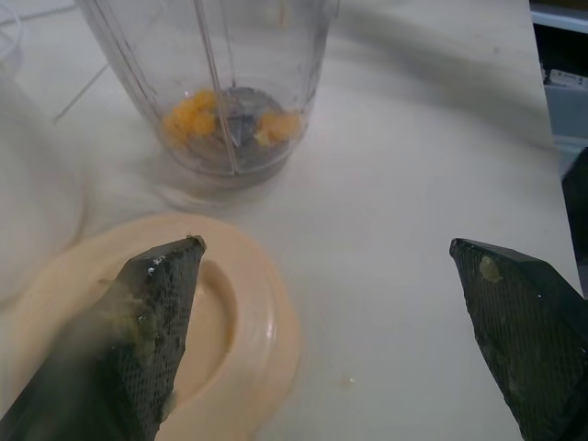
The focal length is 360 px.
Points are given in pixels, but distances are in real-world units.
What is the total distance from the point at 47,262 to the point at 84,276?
0.102 ft

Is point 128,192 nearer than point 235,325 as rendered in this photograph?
No

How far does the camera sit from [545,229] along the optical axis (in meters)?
0.23

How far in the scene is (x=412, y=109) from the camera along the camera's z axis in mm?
291

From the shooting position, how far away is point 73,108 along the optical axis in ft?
0.94

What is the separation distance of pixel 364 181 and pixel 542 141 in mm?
150

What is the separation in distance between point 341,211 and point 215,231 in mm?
80

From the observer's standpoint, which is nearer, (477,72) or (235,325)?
(235,325)

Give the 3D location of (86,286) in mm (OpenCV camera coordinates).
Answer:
(-104, 32, 182)

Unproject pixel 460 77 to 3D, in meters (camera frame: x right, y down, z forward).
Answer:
(0.148, -0.129, 0.319)

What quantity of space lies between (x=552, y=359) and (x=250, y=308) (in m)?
0.14

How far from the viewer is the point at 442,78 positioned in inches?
12.48

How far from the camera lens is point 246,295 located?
18.4cm

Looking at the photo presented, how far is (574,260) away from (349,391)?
15.9 cm

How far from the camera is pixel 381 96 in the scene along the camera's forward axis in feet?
0.98

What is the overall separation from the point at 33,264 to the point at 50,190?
0.133 feet

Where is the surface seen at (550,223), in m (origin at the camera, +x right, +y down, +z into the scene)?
(0.165, 0.000, 0.230)

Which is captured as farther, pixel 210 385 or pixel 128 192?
pixel 128 192

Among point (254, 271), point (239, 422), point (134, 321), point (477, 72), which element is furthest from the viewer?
point (477, 72)

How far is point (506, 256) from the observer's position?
0.255 ft

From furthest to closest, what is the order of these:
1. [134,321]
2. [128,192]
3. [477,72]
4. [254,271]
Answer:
[477,72] → [128,192] → [254,271] → [134,321]

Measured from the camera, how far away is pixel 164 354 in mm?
72

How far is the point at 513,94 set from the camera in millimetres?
308
